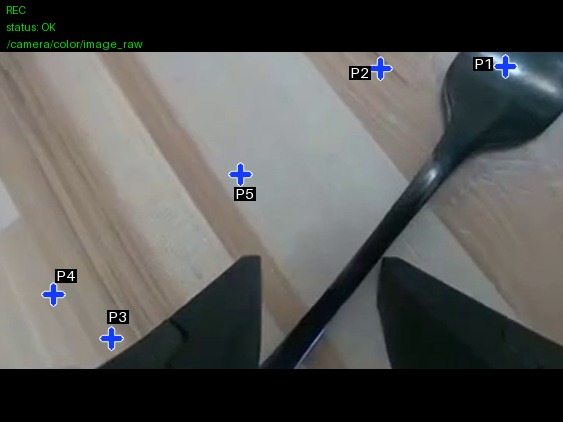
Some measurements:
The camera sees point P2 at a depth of 11.3cm.
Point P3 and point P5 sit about 5.1cm from each other.
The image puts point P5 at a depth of 11.8cm.
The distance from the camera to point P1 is 10.1cm.
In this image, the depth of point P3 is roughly 12.3cm.
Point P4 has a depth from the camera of 12.7cm.
